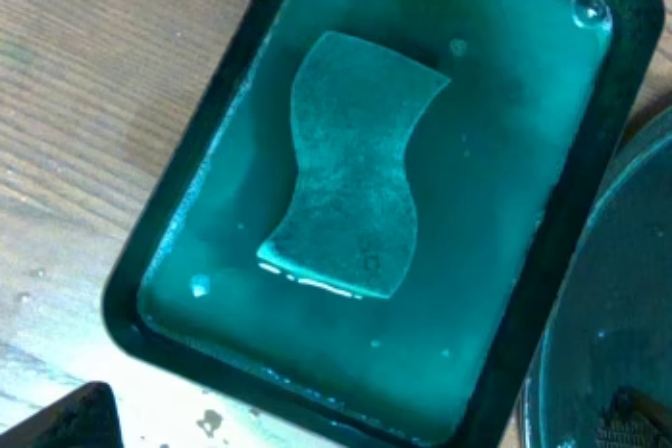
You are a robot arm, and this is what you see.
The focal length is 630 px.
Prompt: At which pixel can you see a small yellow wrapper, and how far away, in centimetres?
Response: I can't find the small yellow wrapper in this picture.

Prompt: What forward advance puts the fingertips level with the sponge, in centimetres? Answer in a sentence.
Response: I'd say 20.4 cm.

